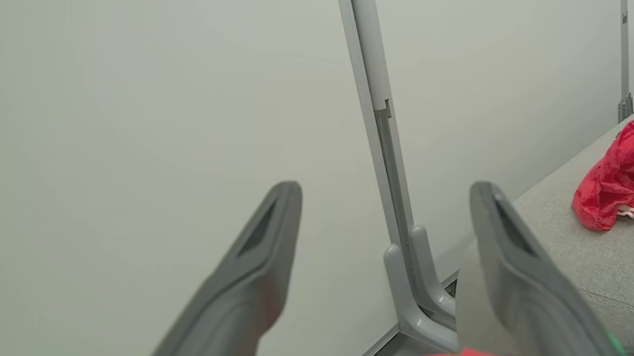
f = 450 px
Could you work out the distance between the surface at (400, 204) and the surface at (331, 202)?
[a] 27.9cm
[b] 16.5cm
b
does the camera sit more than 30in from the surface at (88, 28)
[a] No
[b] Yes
a
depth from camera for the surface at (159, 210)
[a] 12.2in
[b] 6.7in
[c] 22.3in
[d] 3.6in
c
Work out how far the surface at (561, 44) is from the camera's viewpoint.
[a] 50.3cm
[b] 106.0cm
b
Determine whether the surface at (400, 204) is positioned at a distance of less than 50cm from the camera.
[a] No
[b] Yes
a
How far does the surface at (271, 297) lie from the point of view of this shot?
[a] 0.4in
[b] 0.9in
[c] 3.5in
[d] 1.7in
c
